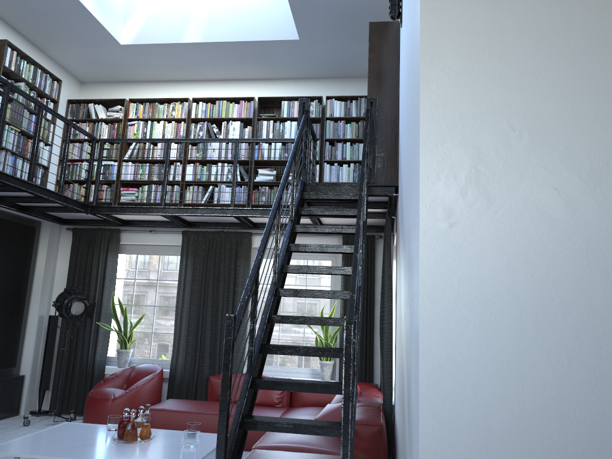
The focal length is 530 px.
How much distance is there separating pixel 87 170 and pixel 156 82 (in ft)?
6.32

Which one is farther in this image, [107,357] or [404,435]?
[107,357]

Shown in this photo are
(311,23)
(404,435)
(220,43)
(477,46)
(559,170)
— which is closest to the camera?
(559,170)

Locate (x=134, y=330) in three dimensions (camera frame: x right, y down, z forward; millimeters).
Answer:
(-2259, 1617, 6988)

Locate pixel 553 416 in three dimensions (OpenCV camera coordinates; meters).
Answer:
(0.86, 0.72, 1.83)

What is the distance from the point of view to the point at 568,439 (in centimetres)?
181

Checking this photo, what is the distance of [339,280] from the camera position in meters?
6.61

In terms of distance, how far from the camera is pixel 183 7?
21.3ft

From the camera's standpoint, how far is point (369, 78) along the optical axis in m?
4.96

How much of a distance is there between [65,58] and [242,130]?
2.53m

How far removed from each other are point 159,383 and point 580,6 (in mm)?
5608

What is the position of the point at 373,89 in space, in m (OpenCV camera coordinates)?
(0.63, -1.10, 4.93)

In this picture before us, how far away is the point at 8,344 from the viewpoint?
6.42m

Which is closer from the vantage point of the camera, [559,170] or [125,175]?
[559,170]

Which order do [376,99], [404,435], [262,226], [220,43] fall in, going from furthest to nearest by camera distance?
[262,226] → [220,43] → [376,99] → [404,435]

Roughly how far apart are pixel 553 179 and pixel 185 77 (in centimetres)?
622

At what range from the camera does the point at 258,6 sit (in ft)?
20.9

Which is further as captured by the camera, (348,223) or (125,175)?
(125,175)

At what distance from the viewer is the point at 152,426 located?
5.48m

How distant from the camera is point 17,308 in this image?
6586mm

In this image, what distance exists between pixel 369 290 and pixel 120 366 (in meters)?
3.29

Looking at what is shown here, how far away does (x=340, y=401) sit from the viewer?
5.08 meters

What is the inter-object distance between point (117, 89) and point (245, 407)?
601 centimetres
